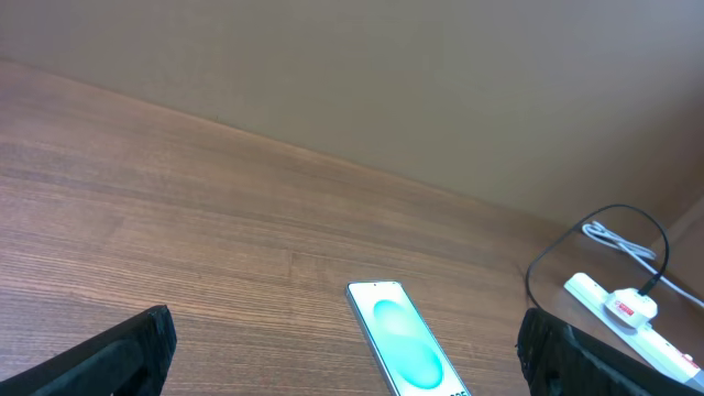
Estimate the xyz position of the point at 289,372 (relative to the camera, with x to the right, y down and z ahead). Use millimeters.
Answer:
(-48, 132, 270)

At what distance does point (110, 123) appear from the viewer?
0.456 metres

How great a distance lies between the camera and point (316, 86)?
0.572 metres

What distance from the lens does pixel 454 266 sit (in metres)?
0.490

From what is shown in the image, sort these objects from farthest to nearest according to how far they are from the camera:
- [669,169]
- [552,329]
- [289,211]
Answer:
1. [669,169]
2. [289,211]
3. [552,329]

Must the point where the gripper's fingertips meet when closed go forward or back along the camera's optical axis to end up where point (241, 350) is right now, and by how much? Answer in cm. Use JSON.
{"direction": "forward", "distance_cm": 17.4}

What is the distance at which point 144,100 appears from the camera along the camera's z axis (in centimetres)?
54.3

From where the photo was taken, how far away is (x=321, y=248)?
1.348 ft

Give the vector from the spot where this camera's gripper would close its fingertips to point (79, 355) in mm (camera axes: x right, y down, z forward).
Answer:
(-49, -5, -30)

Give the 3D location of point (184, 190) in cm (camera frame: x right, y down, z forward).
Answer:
(-19.0, -0.9, 40.1)

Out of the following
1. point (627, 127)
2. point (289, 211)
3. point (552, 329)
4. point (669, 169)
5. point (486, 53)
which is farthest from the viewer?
point (669, 169)

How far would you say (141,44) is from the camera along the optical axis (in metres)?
0.502

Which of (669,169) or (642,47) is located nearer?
(642,47)

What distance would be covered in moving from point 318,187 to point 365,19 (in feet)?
0.850

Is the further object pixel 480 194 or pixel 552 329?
pixel 480 194

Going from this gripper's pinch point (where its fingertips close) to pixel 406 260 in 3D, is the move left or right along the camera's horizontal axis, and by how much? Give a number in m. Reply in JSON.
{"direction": "right", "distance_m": 0.070}

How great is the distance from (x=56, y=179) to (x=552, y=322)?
42.3 centimetres

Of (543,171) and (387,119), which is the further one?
(543,171)

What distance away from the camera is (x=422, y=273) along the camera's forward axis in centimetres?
44.8

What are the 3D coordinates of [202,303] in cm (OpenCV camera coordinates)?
(-12.2, 8.5, 29.0)

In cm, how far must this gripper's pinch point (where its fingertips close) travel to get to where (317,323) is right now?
23.8

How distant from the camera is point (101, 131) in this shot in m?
0.433

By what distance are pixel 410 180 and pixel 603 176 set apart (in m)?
0.448

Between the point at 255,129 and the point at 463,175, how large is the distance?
0.410m

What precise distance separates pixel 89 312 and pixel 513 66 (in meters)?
0.657

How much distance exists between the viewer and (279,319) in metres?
0.306

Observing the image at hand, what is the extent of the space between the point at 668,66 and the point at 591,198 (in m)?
0.293
